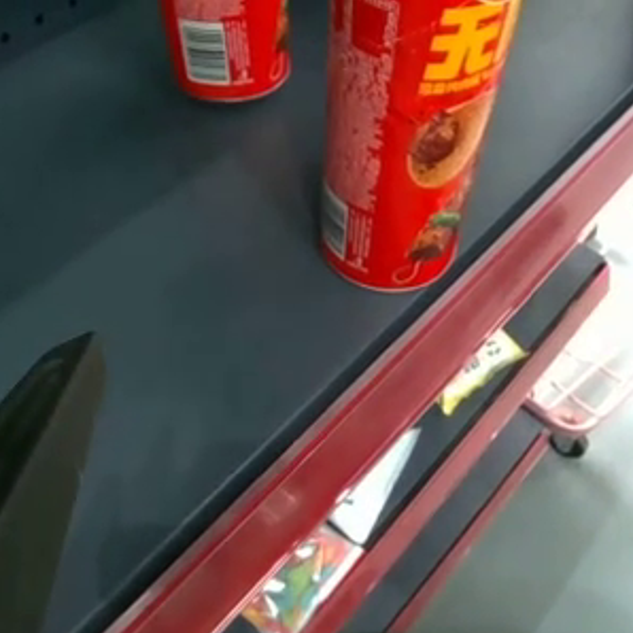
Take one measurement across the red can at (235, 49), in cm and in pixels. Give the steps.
Physical size ≈ 6.3 cm
Edges: (170, 49), (287, 49)
Size in pixels = 287 - 170 = 117 px
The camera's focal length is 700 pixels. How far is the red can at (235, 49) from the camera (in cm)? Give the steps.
Depth = focal length * physical size / size in pixels = 700 * 6.3 / 117 = 37.7 cm
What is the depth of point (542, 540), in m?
1.273
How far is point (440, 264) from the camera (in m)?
0.331
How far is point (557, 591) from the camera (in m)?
1.235
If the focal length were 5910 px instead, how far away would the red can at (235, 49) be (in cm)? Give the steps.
Depth = focal length * physical size / size in pixels = 5910 * 6.3 / 117 = 318.2 cm
